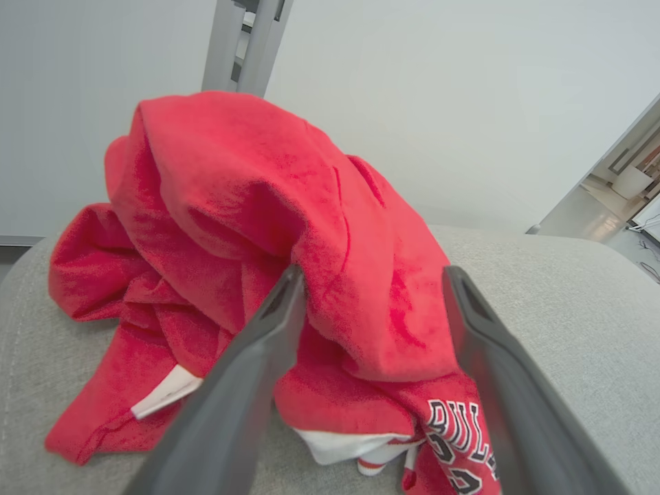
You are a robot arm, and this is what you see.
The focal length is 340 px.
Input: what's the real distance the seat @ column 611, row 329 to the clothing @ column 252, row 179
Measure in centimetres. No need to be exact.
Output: 49 centimetres
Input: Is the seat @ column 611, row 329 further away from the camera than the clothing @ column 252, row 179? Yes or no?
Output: Yes
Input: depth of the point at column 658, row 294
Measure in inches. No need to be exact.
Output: 23 inches
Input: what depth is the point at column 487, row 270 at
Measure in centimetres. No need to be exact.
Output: 38 centimetres
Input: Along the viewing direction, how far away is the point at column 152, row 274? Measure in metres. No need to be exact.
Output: 0.17 metres
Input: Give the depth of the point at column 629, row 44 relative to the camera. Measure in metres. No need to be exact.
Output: 0.63 metres
